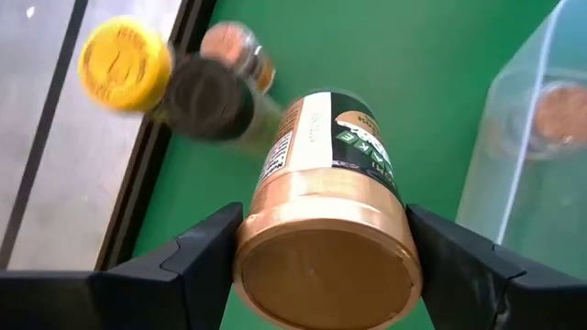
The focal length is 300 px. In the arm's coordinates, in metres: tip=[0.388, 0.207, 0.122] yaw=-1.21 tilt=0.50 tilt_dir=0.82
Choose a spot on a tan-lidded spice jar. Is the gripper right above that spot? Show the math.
Tan-lidded spice jar: pixel (320, 183)
Going straight down, the gripper lands at: (323, 219)
Error right in the picture ≈ 0.003 m
Error up in the picture ≈ 0.013 m
Picture right, in the arm's axes = (cos(yaw), sin(yaw)) = (cos(-1.21), sin(-1.21)) = (0.353, -0.936)
Picture up, in the arm's axes = (-sin(yaw), cos(yaw)) = (0.936, 0.353)
Move = error right × picture right + error up × picture up = 0.003 × (0.353, -0.936) + 0.013 × (0.936, 0.353) = (0.013, 0.002) m
Target = tip + move = (0.388, 0.207) + (0.013, 0.002) = (0.401, 0.209) m
Length of the move = √(0.013² + 0.002²) = 0.013 m
Lined up (within 0.02 m)? 0.013 < 0.02, so yes
